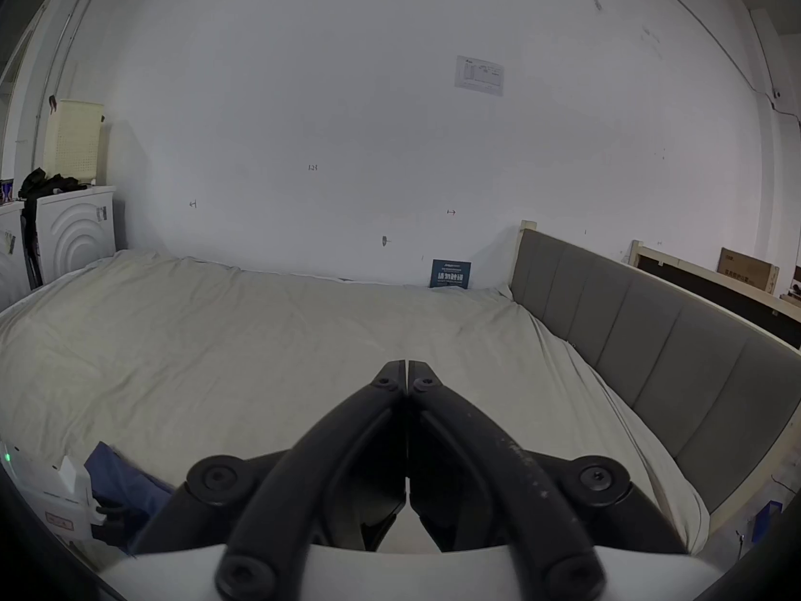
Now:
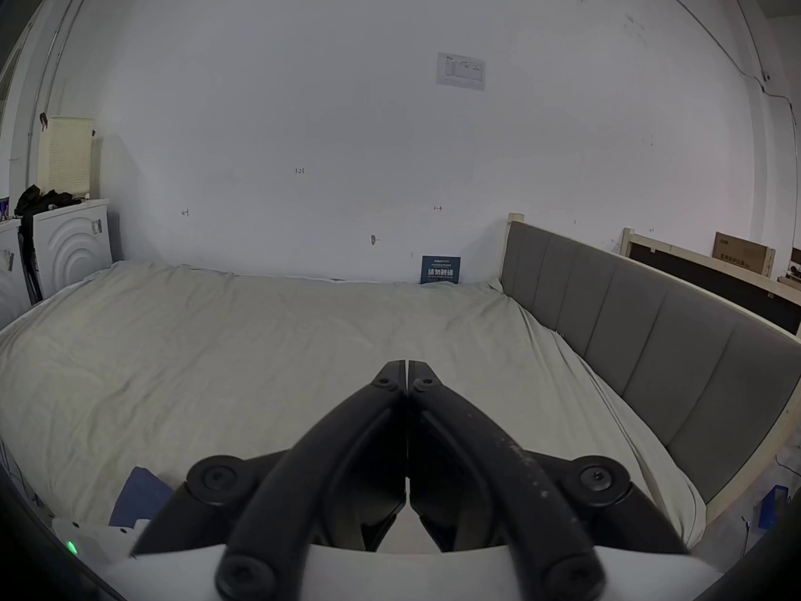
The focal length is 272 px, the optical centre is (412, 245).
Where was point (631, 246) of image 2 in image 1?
[639, 259]
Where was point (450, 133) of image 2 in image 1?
[466, 137]
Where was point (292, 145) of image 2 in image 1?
[306, 141]
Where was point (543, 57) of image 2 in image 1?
[560, 65]
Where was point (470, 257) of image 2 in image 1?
[480, 262]
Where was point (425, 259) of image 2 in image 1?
[436, 263]
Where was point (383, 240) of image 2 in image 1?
[393, 243]
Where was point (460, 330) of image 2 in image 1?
[471, 336]
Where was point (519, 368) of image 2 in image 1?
[531, 377]
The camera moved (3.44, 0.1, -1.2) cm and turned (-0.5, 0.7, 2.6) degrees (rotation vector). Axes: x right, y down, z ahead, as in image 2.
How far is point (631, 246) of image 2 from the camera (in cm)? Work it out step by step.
Same point in image 1: (639, 259)
Lens distortion: too large to triangulate
Estimated depth ≈ 125.0 cm
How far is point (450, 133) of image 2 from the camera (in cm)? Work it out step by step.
Same point in image 1: (466, 137)
Lens distortion: small
Without the rotation = (466, 137) rotated by (0.5, -0.7, -2.6) degrees = (458, 132)
Parallax in x = 458 - 450 = 8 px, too small to triangulate
Estimated depth ≈ 111.2 cm
